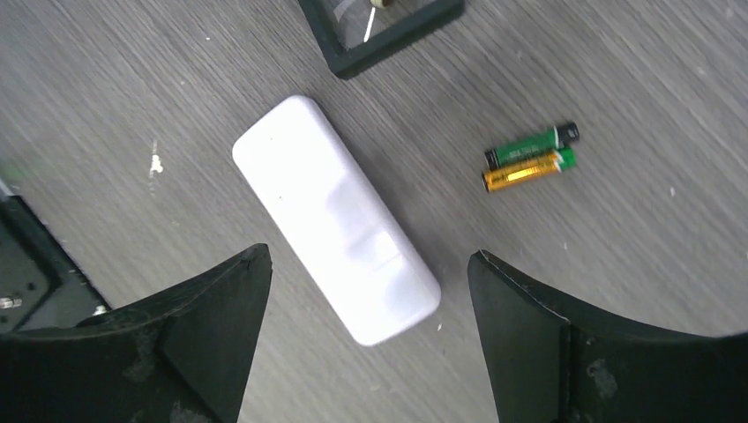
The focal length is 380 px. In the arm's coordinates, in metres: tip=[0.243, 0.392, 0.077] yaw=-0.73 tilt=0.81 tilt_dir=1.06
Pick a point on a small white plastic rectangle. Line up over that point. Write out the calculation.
Small white plastic rectangle: pixel (354, 250)
Going straight down, the gripper lands at: (390, 237)
Offset right in the image ~ -0.019 m
Offset up in the image ~ -0.007 m
Image right, in the arm's axes = (cos(yaw), sin(yaw)) = (cos(-0.73), sin(-0.73)) = (0.745, -0.667)
Image up, in the arm's axes = (-sin(yaw), cos(yaw)) = (0.667, 0.745)
Move = offset right * image right + offset up * image up = -0.019 * (0.745, -0.667) + (-0.007) * (0.667, 0.745) = (-0.019, 0.007) m
Target = tip + move = (0.243, 0.392) + (-0.019, 0.007) = (0.224, 0.399) m
Length of the move = sqrt((-0.019)**2 + 0.007**2) = 0.02025 m
Lined up before moving (within 0.02 m)? 0.02025 >= 0.02, so no
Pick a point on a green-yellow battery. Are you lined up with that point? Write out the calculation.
Green-yellow battery: pixel (559, 136)
Going straight down, the gripper lands at: (390, 237)
Offset right in the image ~ 0.079 m
Offset up in the image ~ 0.049 m
Image right, in the arm's axes = (cos(yaw), sin(yaw)) = (cos(-0.73), sin(-0.73)) = (0.745, -0.667)
Image up, in the arm's axes = (-sin(yaw), cos(yaw)) = (0.667, 0.745)
Move = offset right * image right + offset up * image up = 0.079 * (0.745, -0.667) + 0.049 * (0.667, 0.745) = (0.092, -0.016) m
Target = tip + move = (0.243, 0.392) + (0.092, -0.016) = (0.335, 0.376) m
Length of the move = sqrt(0.092**2 + (-0.016)**2) = 0.093 m
Lined up (within 0.02 m)? 0.093 >= 0.02, so no
